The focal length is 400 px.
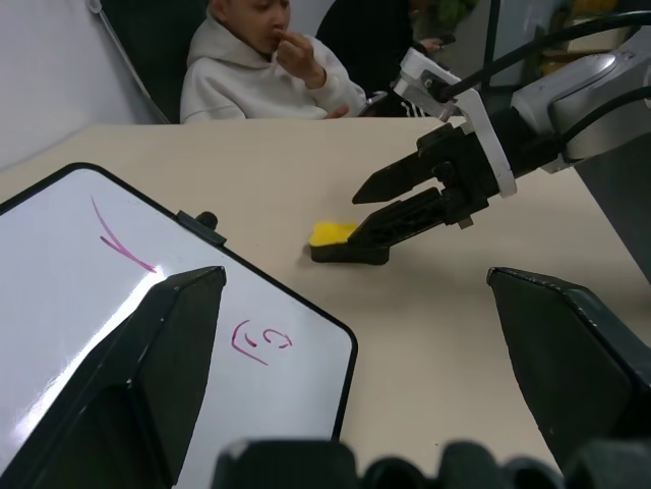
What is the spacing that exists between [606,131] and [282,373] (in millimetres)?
237

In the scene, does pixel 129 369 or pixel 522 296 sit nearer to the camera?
pixel 129 369

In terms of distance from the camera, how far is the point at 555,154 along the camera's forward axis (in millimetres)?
254

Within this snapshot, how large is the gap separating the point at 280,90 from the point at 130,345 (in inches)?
36.17

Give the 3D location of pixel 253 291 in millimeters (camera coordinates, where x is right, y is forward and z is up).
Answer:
(-42, 238, -26)

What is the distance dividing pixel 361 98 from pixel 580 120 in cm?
79.9

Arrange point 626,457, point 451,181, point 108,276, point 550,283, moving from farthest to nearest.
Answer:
1. point 451,181
2. point 108,276
3. point 550,283
4. point 626,457

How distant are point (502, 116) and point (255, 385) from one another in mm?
222

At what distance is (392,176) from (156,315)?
25.5 centimetres

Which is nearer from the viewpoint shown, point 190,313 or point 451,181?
point 190,313

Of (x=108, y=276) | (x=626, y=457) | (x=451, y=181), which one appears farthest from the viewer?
(x=451, y=181)

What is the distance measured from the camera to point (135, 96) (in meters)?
0.842

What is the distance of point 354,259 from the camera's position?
33.7 centimetres

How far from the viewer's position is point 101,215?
0.217 m

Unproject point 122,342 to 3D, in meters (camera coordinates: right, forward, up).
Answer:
(-0.032, 0.064, -0.015)

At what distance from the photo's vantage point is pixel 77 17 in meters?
0.721

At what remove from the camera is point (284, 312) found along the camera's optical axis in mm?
239

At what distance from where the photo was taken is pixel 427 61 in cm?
23.3

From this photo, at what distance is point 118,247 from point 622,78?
29.6 cm

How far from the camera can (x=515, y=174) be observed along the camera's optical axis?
26.3cm

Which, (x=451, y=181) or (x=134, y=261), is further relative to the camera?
(x=451, y=181)

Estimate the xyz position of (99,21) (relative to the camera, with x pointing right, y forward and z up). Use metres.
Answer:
(-0.432, 0.756, 0.431)

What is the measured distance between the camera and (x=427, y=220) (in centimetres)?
28.5
